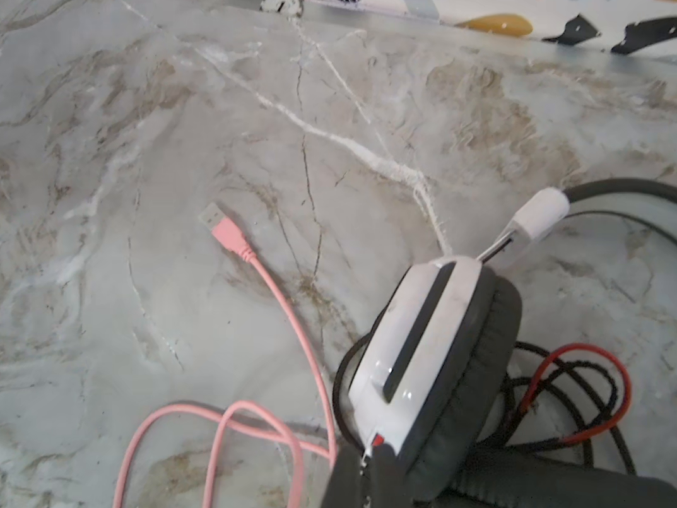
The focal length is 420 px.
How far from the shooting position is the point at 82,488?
26.9 cm

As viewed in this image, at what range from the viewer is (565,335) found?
245mm

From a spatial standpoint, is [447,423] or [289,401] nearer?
[447,423]

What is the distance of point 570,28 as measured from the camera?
12.08 inches

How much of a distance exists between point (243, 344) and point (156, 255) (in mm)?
90

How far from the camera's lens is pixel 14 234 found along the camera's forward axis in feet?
1.087

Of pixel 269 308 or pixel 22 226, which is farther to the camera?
pixel 22 226

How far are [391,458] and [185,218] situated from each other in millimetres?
257

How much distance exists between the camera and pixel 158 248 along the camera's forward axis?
0.307 metres

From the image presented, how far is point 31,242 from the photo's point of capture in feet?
1.072

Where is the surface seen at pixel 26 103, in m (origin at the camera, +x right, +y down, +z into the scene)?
(-0.261, -0.120, 0.369)

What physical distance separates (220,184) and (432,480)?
0.232 m

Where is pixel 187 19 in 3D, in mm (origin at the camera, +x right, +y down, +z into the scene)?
(-130, -192, 367)

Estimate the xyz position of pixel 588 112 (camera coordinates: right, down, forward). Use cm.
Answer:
(17.6, -9.3, 28.0)

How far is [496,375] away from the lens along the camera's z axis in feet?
0.514

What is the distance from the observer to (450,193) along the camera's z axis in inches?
11.06

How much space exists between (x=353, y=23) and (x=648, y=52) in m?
0.233

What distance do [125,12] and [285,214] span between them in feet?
0.816

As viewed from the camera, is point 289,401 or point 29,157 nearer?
point 289,401

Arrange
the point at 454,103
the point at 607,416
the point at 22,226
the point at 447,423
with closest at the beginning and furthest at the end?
the point at 447,423
the point at 607,416
the point at 454,103
the point at 22,226

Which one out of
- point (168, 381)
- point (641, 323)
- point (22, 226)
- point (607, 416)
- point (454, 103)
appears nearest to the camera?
point (607, 416)

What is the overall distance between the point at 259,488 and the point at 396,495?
7.80 inches

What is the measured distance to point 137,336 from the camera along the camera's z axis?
0.291m
